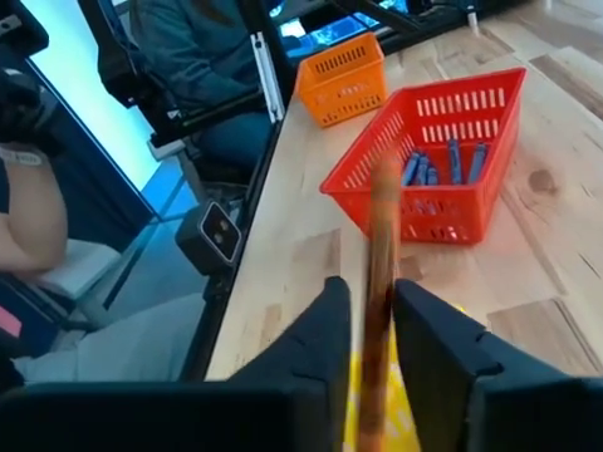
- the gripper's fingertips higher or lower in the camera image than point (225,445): higher
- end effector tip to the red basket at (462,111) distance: 11 inches
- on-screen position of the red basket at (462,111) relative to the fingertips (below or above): above
